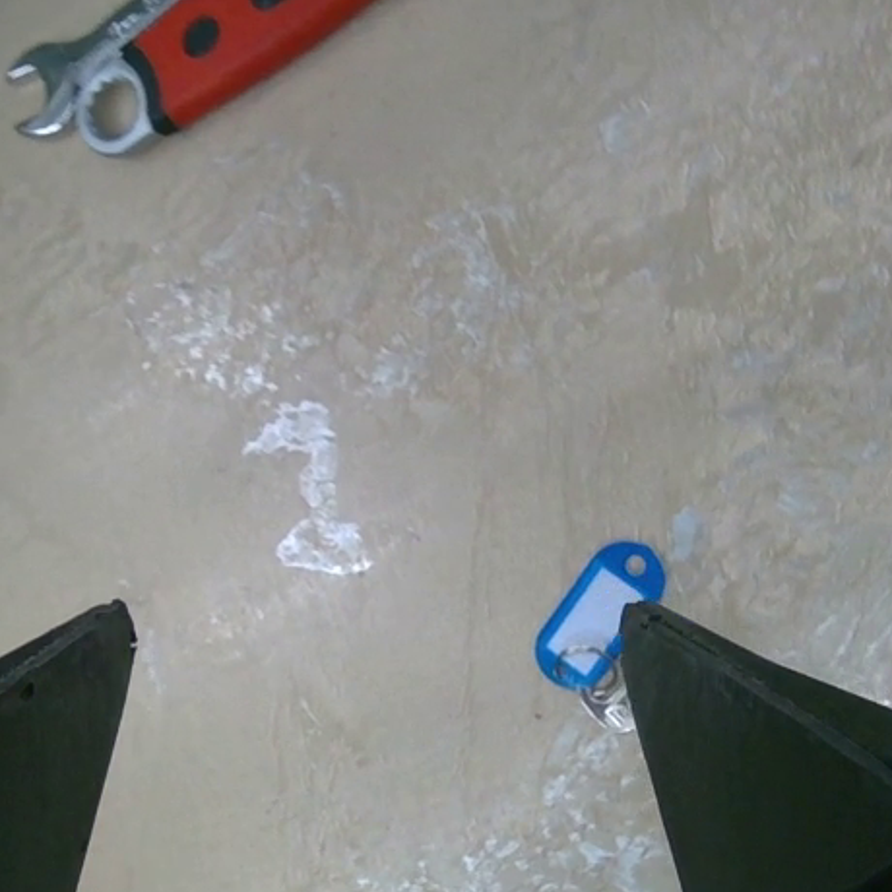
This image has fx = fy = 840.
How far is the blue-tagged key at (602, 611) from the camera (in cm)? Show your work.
Actual span ~ 4.9 cm
Opposite edges: (559, 686), (641, 545)
Apparent span = sqrt((641 - 559)**2 + (686 - 545)**2) = 163 px
Distance = focal length * actual span / apparent span = 840 * 4.9 / 163 = 25.3 cm
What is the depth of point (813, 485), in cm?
23.1
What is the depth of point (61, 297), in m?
0.308
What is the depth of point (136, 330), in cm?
29.8
